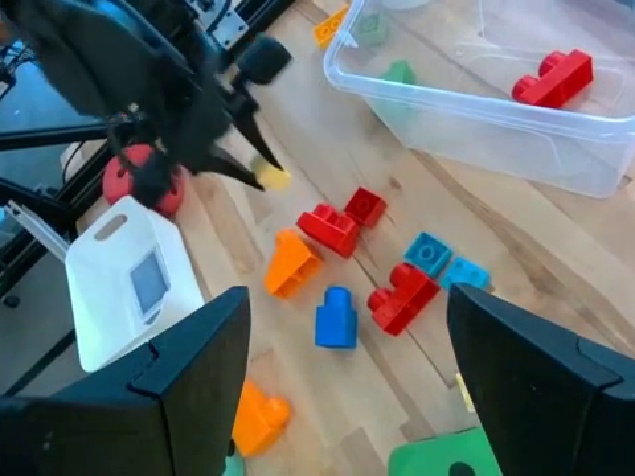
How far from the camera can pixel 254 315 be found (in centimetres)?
50.1

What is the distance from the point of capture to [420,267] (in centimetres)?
40.0

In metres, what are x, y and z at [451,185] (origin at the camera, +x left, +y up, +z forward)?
(-0.136, 0.053, 0.438)

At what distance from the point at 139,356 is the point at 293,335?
41.0 centimetres

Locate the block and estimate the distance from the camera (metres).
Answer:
(270, 175), 0.440 metres

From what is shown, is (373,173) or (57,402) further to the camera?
(373,173)

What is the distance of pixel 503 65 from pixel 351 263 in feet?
0.869

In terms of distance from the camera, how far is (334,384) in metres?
0.429

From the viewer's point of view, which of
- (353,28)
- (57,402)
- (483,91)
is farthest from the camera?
(483,91)

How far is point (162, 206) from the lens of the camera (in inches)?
23.80

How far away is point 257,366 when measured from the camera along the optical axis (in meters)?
0.478

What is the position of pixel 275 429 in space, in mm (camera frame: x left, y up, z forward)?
(41, -187, 421)

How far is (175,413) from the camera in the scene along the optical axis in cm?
6.2

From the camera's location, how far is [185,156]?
343 mm

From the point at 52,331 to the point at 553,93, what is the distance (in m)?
2.371

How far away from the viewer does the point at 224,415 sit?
8.4 centimetres

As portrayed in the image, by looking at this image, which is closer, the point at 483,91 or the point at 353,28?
the point at 353,28

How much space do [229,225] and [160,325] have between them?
15.9 centimetres
